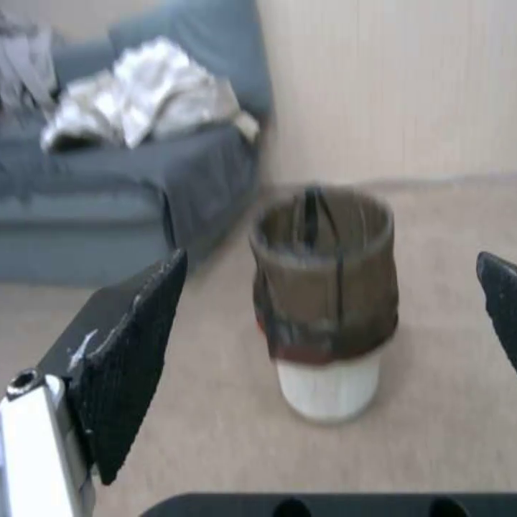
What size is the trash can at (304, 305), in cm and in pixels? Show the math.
Real span: about 24.0 cm
Edges: (254, 308), (398, 300)
Apparent span = sqrt((398 - 254)^2 + (308 - 300)^2) = 144 px
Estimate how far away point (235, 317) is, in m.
0.92
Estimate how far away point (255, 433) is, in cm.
62.5
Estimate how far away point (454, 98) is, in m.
1.42
